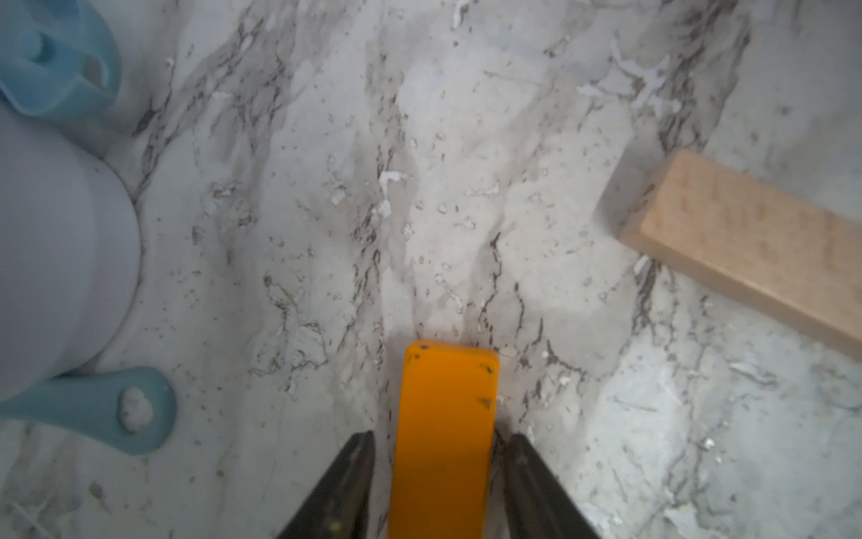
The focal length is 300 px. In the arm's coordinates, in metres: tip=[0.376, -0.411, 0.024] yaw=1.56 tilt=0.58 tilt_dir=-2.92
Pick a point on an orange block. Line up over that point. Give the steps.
Orange block: pixel (445, 420)
Going straight down, the gripper lands at: (435, 445)
Gap right in the picture ≈ 0.006 m
Gap up in the picture ≈ 0.014 m
Picture right, in the arm's axes = (cos(yaw), sin(yaw)) = (cos(1.56), sin(1.56)) = (0.011, 1.000)
Picture up, in the arm's axes = (-sin(yaw), cos(yaw)) = (-1.000, 0.011)
Move = gap right × picture right + gap up × picture up = 0.006 × (0.011, 1.000) + 0.014 × (-1.000, 0.011) = (-0.014, 0.006) m
New position = tip + move = (0.376, -0.411) + (-0.014, 0.006) = (0.362, -0.405) m
Distance to move = √((-0.014)² + 0.006²) = 0.015 m
Lined up before the move (within 0.02 m)? 0.015 < 0.02, so yes
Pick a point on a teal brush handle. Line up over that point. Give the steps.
Teal brush handle: pixel (117, 405)
Going straight down, the gripper lands at: (435, 445)
Gap right in the picture ≈ -0.128 m
Gap up in the picture ≈ 0.005 m
Picture right, in the arm's axes = (cos(yaw), sin(yaw)) = (cos(1.56), sin(1.56)) = (0.011, 1.000)
Picture up, in the arm's axes = (-sin(yaw), cos(yaw)) = (-1.000, 0.011)
Move = gap right × picture right + gap up × picture up = -0.128 × (0.011, 1.000) + 0.005 × (-1.000, 0.011) = (-0.006, -0.128) m
New position = tip + move = (0.376, -0.411) + (-0.006, -0.128) = (0.370, -0.539) m
Distance to move = √((-0.006)² + (-0.128)²) = 0.128 m
Lined up before the move (within 0.02 m)? 0.128 ≥ 0.02, so no
